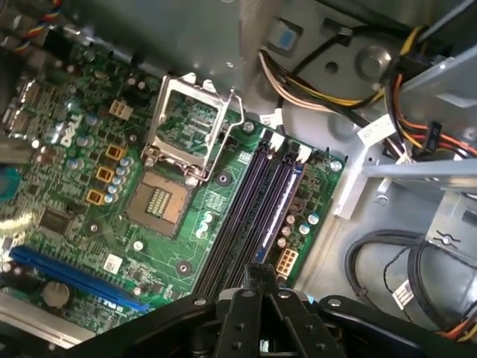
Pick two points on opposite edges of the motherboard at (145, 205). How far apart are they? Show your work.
True size ≈ 22.3 cm
Edge pixels: (31, 157), (299, 270)
Apparent size = √((299 − 31)² + (270 − 157)²) = 291 px
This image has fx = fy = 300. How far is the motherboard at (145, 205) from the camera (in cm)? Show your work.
Distance from the camera = focal length × true size / apparent size = 300 × 22.3 / 291 = 23.0 cm
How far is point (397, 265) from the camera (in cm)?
23.9
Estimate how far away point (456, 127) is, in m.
0.20
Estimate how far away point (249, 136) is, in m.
0.22
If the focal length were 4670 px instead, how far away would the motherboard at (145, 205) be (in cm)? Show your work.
Distance from the camera = focal length × true size / apparent size = 4670 × 22.3 / 291 = 357.9 cm
